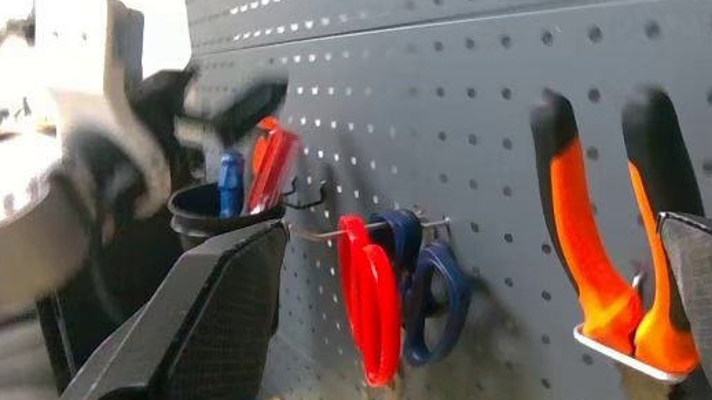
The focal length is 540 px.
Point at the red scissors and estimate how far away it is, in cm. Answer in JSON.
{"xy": [370, 292], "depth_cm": 30.6}
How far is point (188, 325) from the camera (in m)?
0.07
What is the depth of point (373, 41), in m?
0.34
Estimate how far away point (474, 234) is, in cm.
30.0
